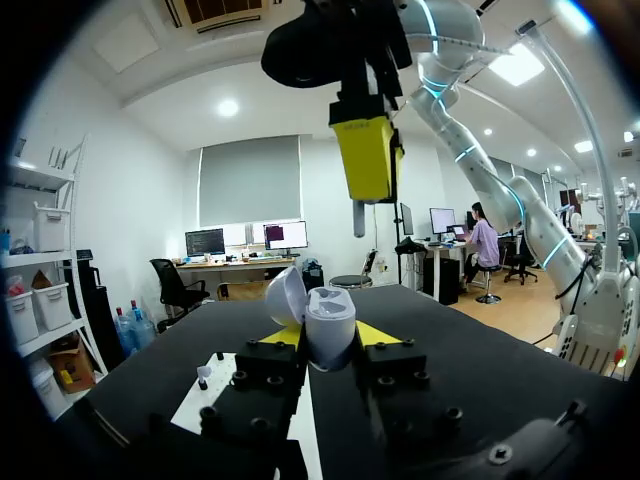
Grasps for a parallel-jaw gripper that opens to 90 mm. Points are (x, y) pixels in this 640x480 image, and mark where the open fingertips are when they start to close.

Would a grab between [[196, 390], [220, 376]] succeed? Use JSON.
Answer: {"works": true}

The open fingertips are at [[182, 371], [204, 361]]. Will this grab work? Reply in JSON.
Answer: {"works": false, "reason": "misses"}

